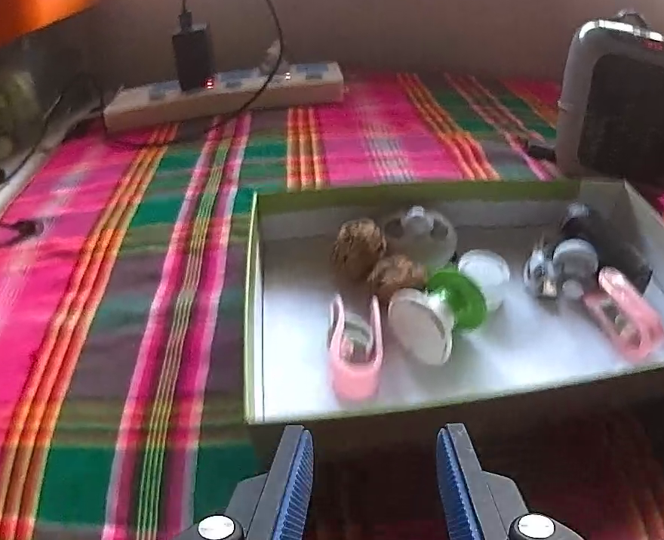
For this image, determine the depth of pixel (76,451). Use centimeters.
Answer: 17.2 centimeters
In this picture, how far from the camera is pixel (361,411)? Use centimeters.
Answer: 14.5 centimeters
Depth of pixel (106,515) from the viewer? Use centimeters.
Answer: 15.0 centimeters
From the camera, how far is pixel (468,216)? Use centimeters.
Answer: 27.2 centimeters
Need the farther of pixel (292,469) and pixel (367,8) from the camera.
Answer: Pixel (367,8)
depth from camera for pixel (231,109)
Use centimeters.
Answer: 44.6 centimeters
